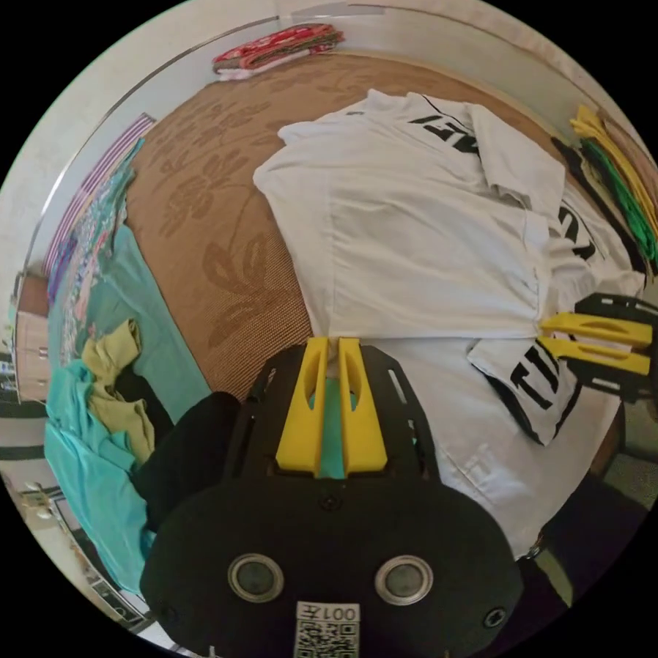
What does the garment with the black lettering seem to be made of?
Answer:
It seems to be made of fabric.
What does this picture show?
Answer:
Black grippers with yellow jaws are at a white shirt laid out on a brown floral-patterned surface, with piles of colorful clothes around the edges.
Which of the point at [438, 500] or the point at [269, 267] is the shorter distance from the camera? Reply in plain English.
Answer:
The point at [438, 500], it seems.
The point at [234, 331] closer than the brown floral mat located at [223, 226]? Yes or no?
Answer:
Yes
Are the camera and the point at [277, 315] less than 10 cm apart? Yes or no?
Answer:
No
Please report the distance between the lens and the point at [196, 370]. Reply in plain English.
Answer:
Roughly 23.0 cm from the viewpoint.
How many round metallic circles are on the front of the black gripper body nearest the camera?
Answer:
There are two round metallic circles on it.
